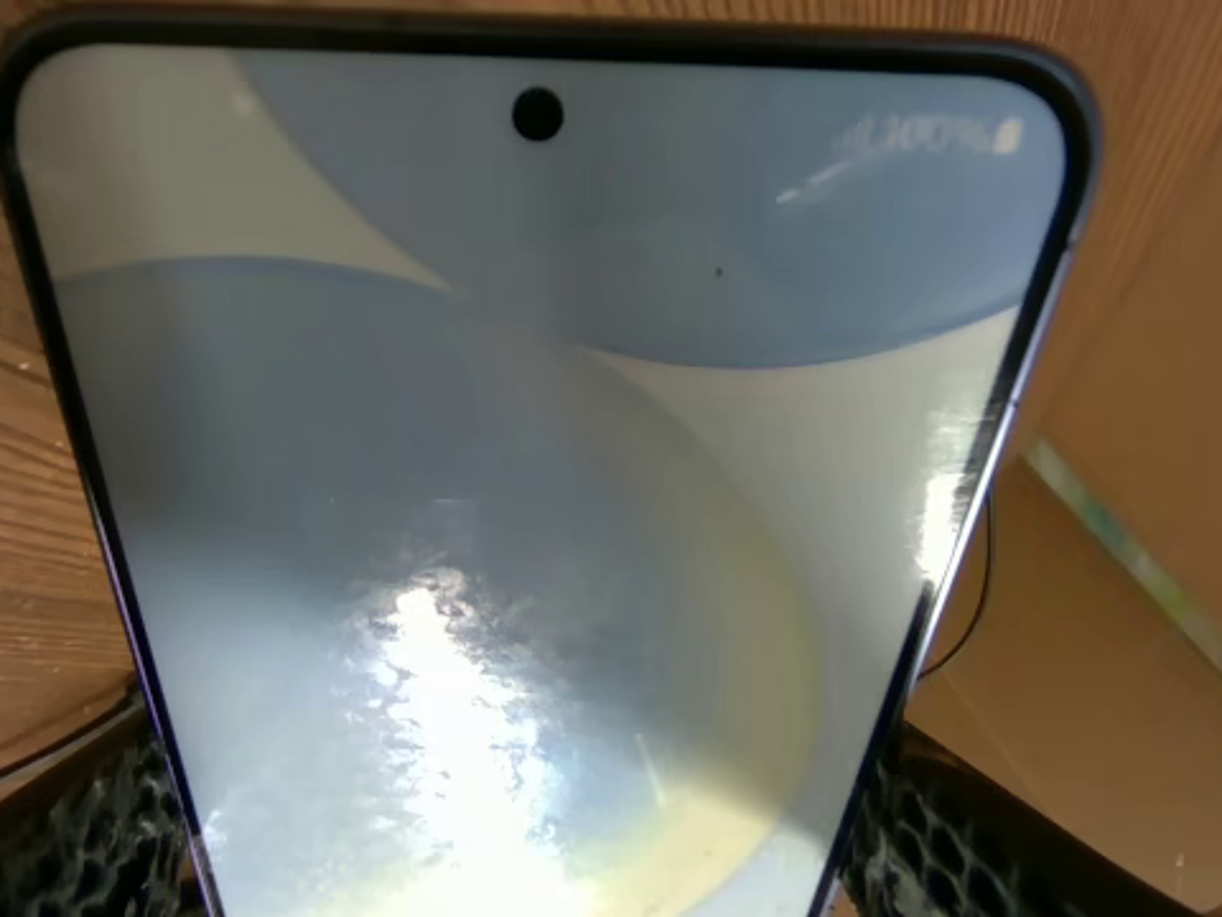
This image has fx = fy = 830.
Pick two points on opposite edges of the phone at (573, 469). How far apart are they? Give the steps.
Actual span: about 7.7 cm
Edges: (76, 460), (990, 477)
Span in the image = sqrt((990 - 76)^2 + (477 - 460)^2) = 914 px
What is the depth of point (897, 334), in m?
0.062
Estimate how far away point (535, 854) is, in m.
0.096
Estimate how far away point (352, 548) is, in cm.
7.5
